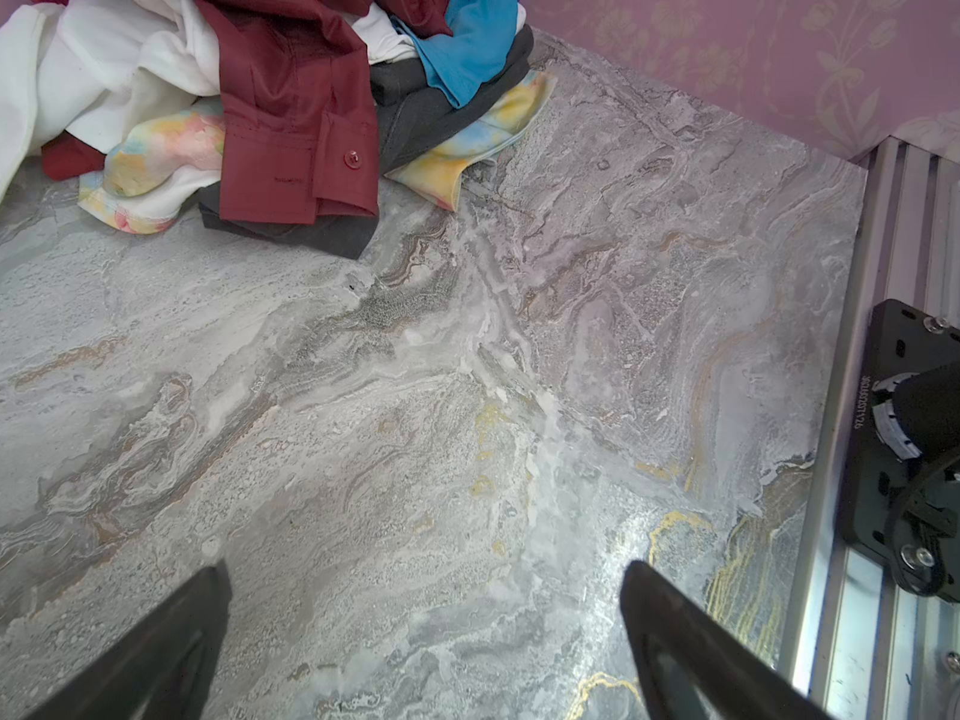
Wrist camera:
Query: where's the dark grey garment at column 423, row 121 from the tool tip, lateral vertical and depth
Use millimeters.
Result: 3 mm right, then 97 mm up, then 295 mm forward.
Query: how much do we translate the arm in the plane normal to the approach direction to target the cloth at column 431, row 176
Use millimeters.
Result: 9 mm right, then 61 mm up.
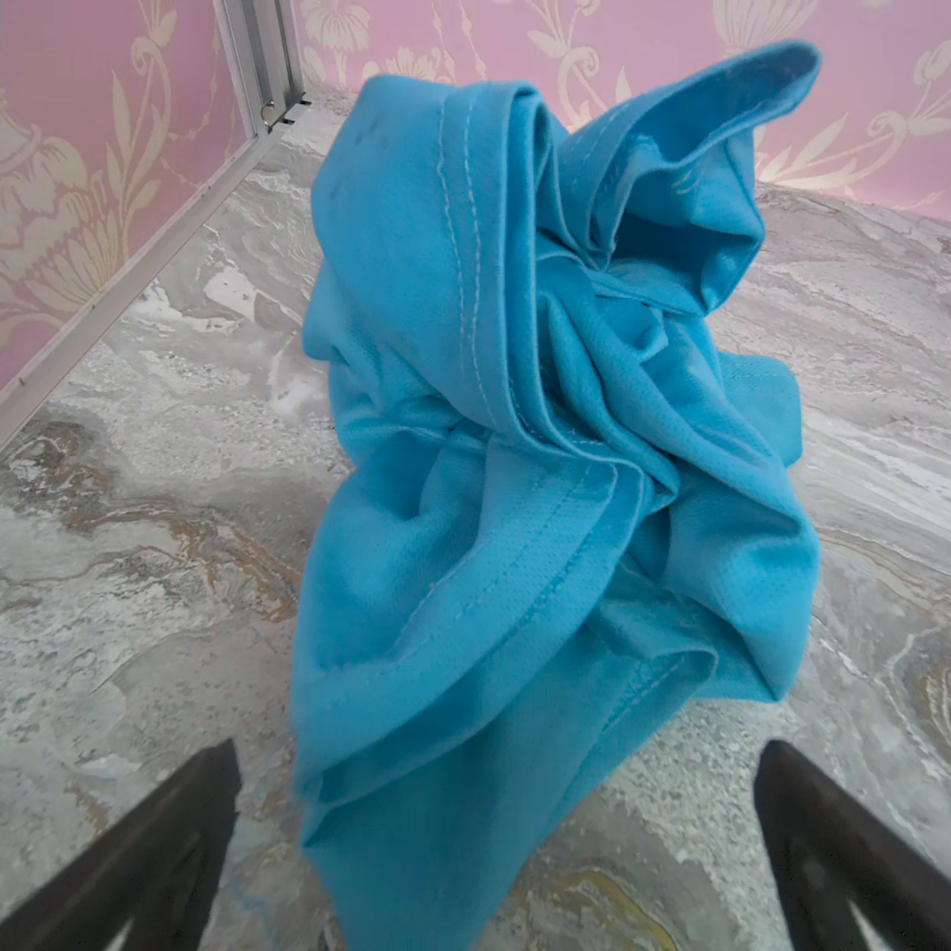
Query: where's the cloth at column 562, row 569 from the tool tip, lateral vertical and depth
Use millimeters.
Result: 17 mm right, then 12 mm up, then 40 mm forward.
